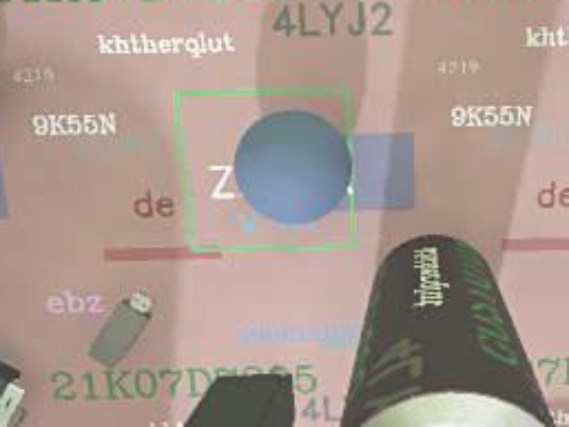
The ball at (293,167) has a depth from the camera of 0.195m.
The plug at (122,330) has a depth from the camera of 0.265m.
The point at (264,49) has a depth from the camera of 0.231m.
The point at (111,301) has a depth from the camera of 0.270m.
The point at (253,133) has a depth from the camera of 0.204m.
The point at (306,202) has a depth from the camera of 0.200m.
